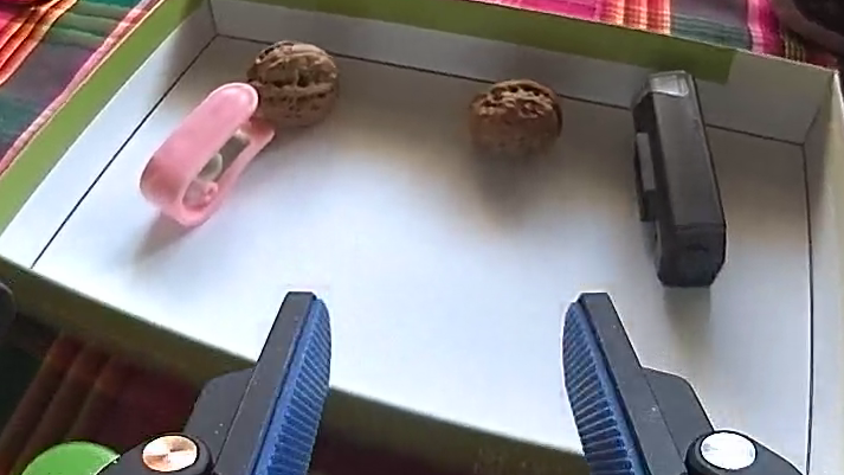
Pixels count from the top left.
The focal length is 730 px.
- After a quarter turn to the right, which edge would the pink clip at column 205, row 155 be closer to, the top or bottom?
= top
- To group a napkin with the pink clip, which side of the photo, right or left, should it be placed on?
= left
